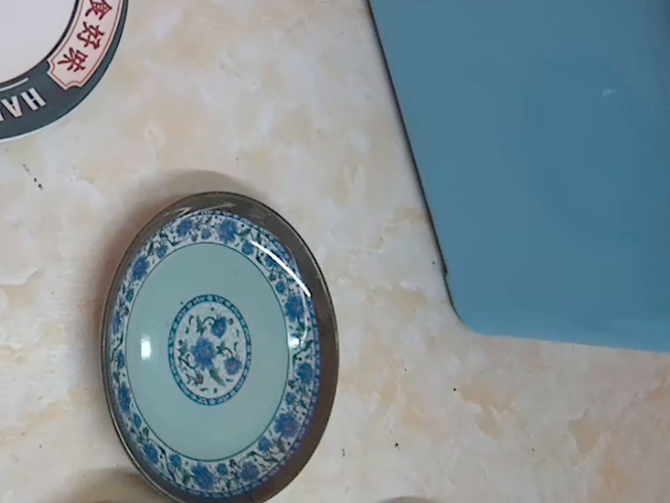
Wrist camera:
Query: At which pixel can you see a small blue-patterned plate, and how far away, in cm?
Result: (222, 352), 37.0 cm
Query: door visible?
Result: no
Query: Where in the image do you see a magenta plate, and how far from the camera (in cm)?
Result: not in this picture
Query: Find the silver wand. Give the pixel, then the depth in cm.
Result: not visible
